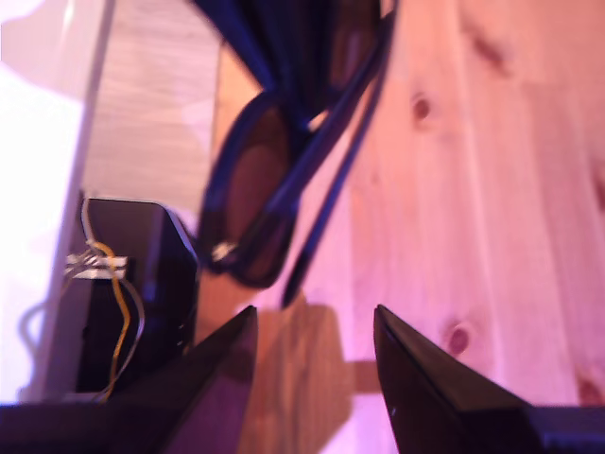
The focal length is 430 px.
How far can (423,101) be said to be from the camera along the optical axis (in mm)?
305

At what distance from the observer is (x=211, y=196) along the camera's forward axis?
105 mm

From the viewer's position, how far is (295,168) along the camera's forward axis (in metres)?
0.133

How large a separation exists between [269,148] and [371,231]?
0.150 meters

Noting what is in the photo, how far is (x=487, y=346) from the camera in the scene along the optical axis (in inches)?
10.05

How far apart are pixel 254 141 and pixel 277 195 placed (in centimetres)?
1.7

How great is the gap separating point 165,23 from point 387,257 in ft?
4.087

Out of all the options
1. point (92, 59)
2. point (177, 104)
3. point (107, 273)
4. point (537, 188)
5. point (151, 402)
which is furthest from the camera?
point (177, 104)

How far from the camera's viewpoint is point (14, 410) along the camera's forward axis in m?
0.056

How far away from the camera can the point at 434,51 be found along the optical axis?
1.058ft

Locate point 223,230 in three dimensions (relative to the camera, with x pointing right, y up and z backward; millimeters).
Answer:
(-21, 0, -108)

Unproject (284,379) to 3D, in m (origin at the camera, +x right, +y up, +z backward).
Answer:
(-0.013, -0.079, -0.225)

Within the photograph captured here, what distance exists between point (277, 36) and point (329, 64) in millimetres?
19

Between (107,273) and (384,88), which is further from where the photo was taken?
(107,273)

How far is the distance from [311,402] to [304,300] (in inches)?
2.10

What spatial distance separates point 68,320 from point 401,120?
63.6cm

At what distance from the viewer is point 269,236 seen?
123 mm

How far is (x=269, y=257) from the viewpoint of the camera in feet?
0.408

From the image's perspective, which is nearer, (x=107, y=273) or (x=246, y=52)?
(x=246, y=52)

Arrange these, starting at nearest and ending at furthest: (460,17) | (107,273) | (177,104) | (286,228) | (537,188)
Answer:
(286,228) < (537,188) < (460,17) < (107,273) < (177,104)

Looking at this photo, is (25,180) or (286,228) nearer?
(286,228)

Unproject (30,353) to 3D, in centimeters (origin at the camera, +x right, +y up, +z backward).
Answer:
(-12.7, -5.6, -19.6)

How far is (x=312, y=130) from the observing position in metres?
0.139
